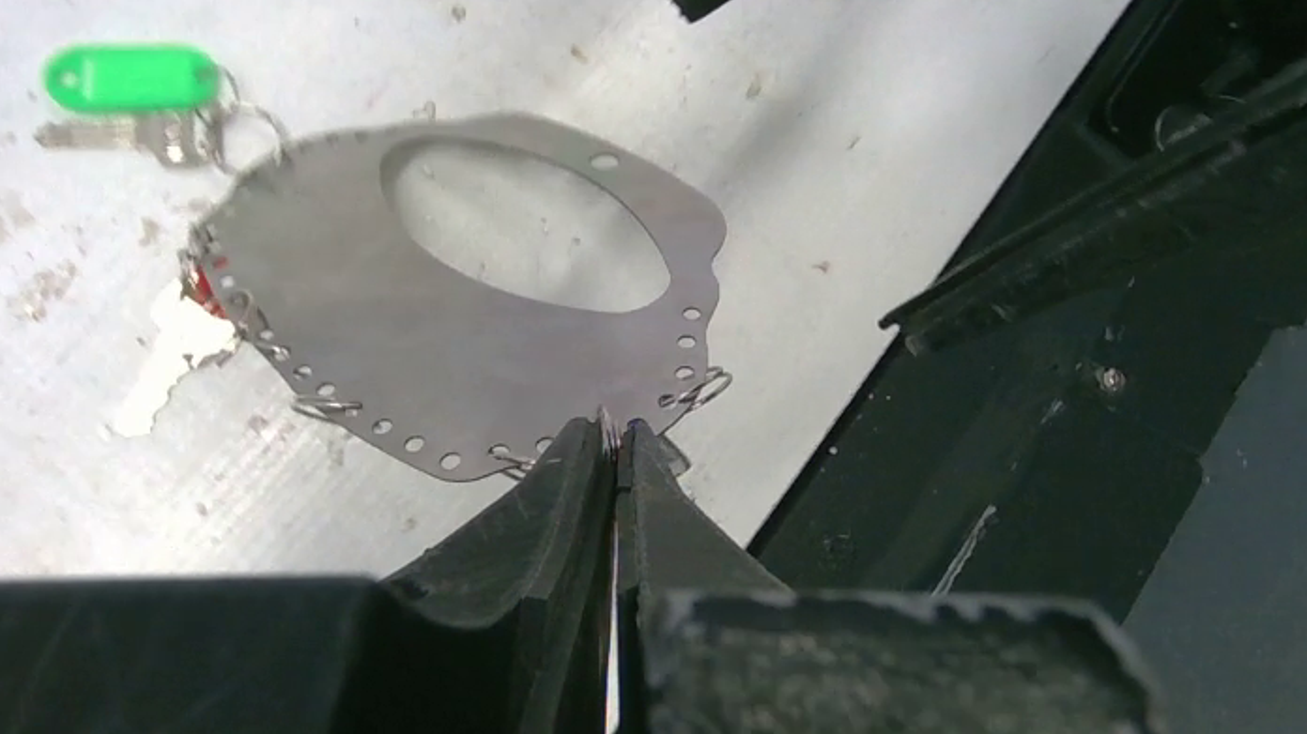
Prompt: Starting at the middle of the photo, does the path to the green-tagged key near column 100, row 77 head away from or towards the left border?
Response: Towards

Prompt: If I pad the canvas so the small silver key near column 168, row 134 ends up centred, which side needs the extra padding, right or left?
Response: Left

